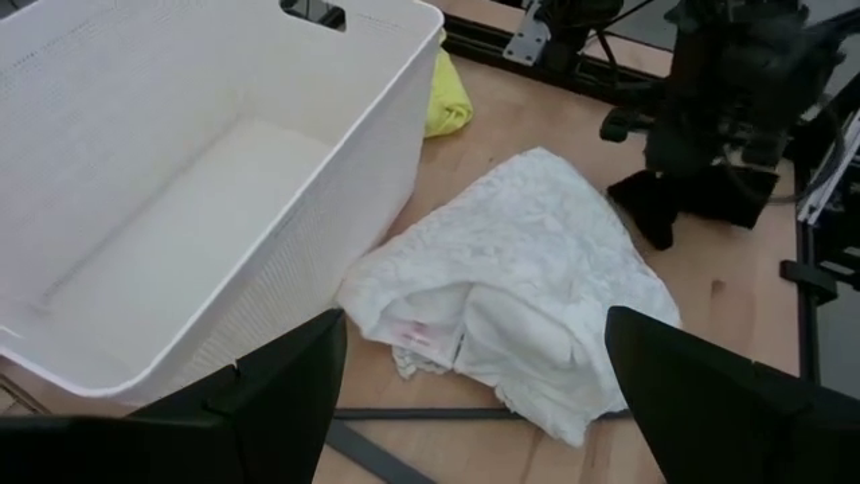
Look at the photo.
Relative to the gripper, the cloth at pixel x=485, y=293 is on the right.
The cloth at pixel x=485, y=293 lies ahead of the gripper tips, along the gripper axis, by 0.24 m.
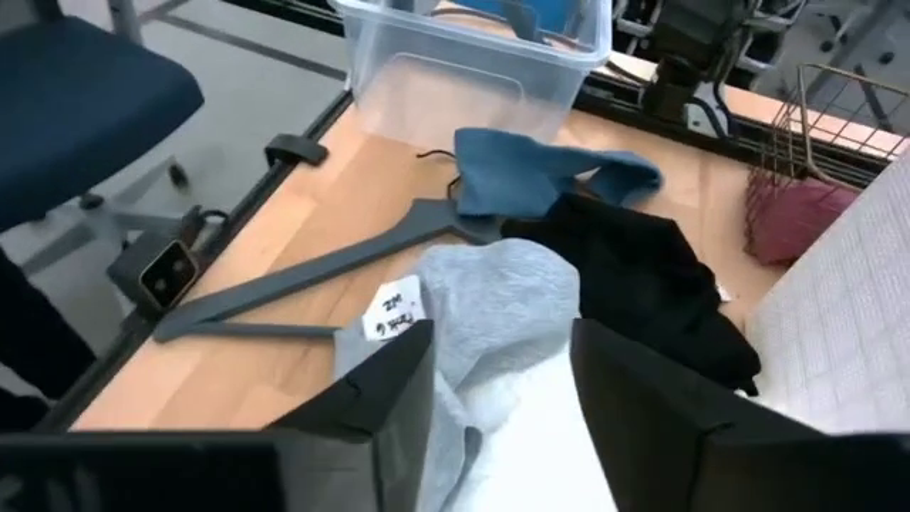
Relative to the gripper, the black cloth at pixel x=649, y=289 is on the right.
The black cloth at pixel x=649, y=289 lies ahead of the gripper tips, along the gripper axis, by 0.23 m.
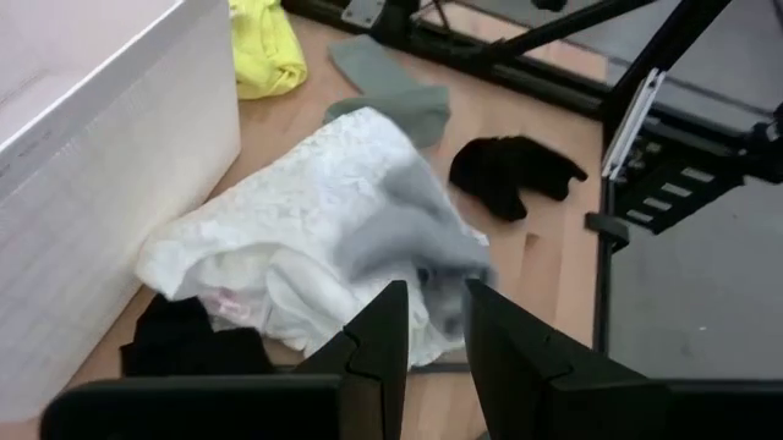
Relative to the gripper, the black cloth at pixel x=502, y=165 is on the right.
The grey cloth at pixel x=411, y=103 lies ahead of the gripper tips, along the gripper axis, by 0.44 m.
